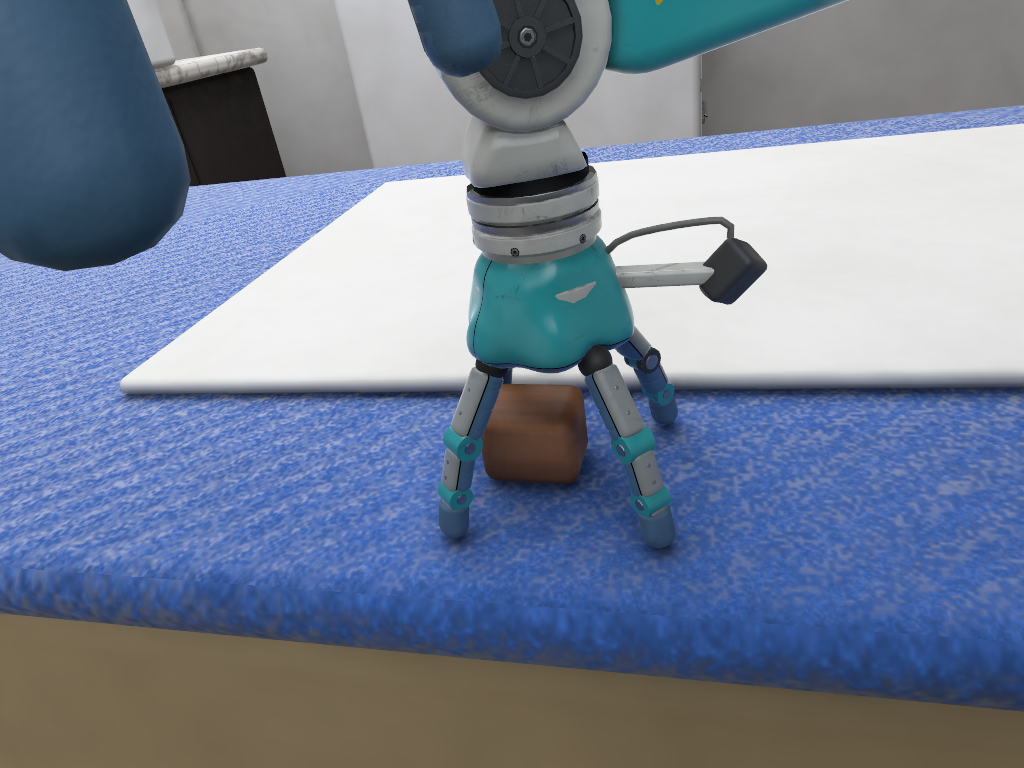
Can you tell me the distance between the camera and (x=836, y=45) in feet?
9.64

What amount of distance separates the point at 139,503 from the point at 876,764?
1.477ft

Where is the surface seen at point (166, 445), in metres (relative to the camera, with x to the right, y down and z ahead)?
(-0.244, 0.043, 0.479)

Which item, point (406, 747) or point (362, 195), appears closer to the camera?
point (406, 747)

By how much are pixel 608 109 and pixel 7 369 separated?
2234 millimetres

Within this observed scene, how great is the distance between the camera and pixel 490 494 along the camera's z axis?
383 millimetres

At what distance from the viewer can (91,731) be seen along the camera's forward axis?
1.794ft

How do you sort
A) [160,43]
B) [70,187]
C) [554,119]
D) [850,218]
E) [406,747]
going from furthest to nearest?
1. [160,43]
2. [850,218]
3. [406,747]
4. [554,119]
5. [70,187]

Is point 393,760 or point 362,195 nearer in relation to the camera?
point 393,760

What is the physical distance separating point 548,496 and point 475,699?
14.1cm

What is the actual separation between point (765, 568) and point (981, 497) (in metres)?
0.12

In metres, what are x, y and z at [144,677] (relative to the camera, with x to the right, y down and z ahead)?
(-0.261, 0.209, 0.483)

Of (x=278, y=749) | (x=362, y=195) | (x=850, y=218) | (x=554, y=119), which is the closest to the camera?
(x=554, y=119)

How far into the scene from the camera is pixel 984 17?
9.122ft

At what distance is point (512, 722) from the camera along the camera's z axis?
0.42 meters

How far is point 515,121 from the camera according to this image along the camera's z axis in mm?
259

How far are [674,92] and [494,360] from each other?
2388 millimetres

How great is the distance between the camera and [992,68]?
2.86 metres

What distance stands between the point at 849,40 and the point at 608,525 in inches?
130.32

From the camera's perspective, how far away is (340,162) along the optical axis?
12.108 feet

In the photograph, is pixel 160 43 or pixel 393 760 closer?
pixel 393 760

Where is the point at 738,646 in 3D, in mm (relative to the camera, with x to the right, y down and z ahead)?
(96, 111, 289)

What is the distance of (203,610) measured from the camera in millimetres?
356
